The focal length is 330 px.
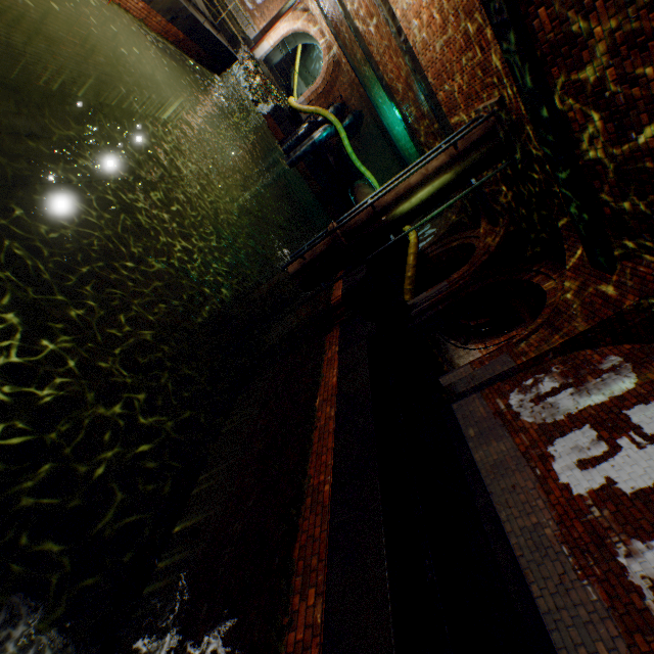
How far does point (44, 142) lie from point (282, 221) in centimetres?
1468

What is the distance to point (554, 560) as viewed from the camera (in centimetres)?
412

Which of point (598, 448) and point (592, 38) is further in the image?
point (598, 448)

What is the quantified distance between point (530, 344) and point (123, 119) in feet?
51.8

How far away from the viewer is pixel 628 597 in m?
3.51

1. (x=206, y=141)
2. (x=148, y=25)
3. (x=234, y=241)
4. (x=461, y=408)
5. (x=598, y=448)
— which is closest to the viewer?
(x=598, y=448)

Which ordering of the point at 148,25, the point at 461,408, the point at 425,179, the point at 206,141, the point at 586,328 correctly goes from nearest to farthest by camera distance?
the point at 586,328 < the point at 461,408 < the point at 425,179 < the point at 148,25 < the point at 206,141

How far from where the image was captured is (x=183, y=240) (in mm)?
13281

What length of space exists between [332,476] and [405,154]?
18633 millimetres

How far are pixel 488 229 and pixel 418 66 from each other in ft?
16.8

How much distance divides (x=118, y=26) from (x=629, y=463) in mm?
15163

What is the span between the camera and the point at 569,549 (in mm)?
4113

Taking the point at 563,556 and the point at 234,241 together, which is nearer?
the point at 563,556

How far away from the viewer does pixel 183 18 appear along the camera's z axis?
10.6 meters

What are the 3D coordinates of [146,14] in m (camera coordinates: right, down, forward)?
(-5.28, -9.14, 9.58)

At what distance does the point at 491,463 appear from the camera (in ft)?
18.4

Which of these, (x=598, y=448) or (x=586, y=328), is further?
(x=586, y=328)

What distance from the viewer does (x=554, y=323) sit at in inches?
263

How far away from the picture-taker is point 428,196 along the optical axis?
25.2 feet

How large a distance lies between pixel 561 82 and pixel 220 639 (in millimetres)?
8028

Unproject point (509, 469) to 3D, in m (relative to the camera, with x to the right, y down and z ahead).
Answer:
(2.98, 2.33, 5.34)

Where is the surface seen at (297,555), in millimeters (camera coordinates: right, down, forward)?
(-334, 2616, 3746)

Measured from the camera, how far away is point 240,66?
62.5 feet
